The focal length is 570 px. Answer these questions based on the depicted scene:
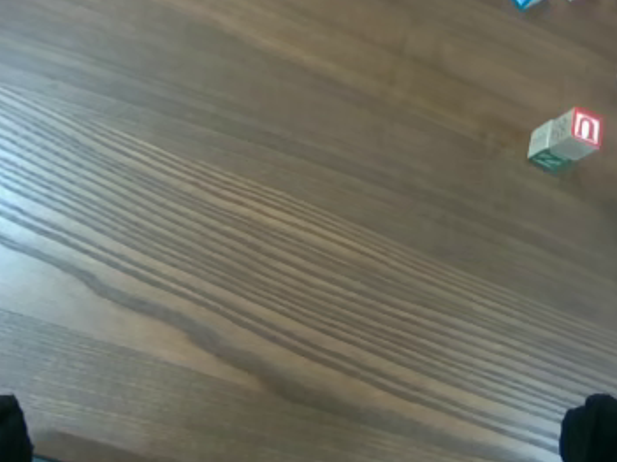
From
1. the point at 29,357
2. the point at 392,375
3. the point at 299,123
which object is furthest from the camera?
the point at 299,123

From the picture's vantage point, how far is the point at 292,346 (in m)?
0.434

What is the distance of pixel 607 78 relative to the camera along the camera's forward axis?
1.918ft

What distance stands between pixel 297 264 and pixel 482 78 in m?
0.262

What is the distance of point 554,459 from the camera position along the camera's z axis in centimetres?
46.5

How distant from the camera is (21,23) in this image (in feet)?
1.451

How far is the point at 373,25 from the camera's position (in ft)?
1.726

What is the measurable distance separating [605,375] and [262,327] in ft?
1.001

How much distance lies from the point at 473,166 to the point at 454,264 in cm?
9.6

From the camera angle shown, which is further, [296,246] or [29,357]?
[296,246]

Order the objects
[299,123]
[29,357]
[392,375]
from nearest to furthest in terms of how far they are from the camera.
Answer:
1. [29,357]
2. [392,375]
3. [299,123]

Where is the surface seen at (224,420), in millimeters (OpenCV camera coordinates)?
(-60, 135, 408)

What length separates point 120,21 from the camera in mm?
463

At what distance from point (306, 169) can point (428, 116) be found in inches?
5.08

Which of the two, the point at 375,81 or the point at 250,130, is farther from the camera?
the point at 375,81

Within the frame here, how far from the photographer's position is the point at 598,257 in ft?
1.725

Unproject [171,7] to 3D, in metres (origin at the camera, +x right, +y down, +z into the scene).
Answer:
(-0.116, -0.189, 0.478)

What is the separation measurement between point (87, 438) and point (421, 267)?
0.925 ft

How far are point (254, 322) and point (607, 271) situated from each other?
33.1cm

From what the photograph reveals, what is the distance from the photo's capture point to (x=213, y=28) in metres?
0.483

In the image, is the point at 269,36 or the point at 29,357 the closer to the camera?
the point at 29,357

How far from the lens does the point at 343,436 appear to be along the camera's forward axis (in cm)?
42.7

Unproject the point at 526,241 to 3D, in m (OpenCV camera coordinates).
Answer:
(0.195, 0.009, 0.510)
